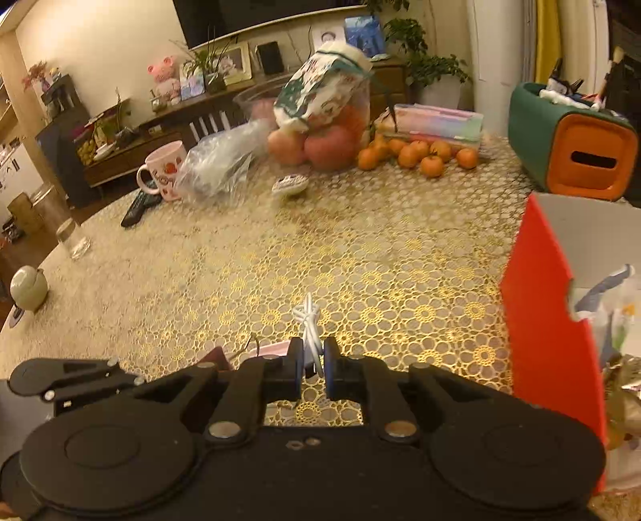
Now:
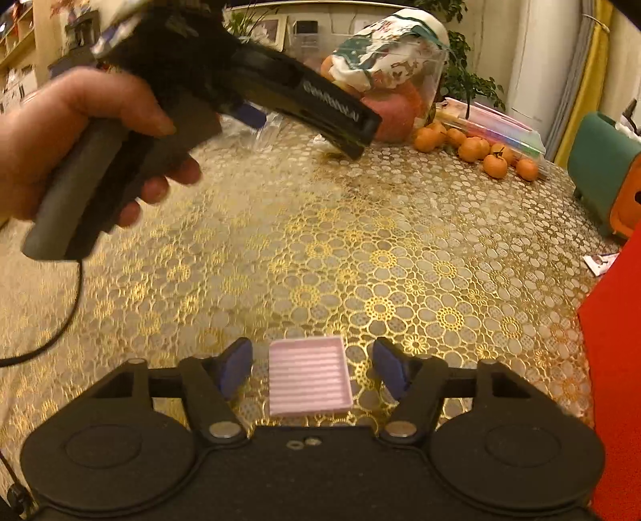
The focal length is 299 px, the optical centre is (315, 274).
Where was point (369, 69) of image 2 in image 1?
[303, 115]
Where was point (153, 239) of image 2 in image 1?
[170, 295]
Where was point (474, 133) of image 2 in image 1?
[414, 137]
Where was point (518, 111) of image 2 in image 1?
[485, 80]
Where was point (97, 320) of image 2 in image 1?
[142, 358]
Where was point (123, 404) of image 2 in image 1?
on the gripper
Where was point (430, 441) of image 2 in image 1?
on the gripper
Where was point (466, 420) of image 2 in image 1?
on the gripper
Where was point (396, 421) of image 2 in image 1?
on the gripper
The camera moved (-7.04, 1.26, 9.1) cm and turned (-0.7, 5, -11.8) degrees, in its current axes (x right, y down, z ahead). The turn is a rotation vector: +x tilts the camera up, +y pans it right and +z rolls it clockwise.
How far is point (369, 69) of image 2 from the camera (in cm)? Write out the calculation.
Match in image 1: (303, 115)
Lens distortion: too large to triangulate
Depth ≈ 30.7 cm
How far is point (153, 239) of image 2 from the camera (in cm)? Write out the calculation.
Match in image 1: (170, 295)
Lens distortion: too large to triangulate
Depth ≈ 23.8 cm
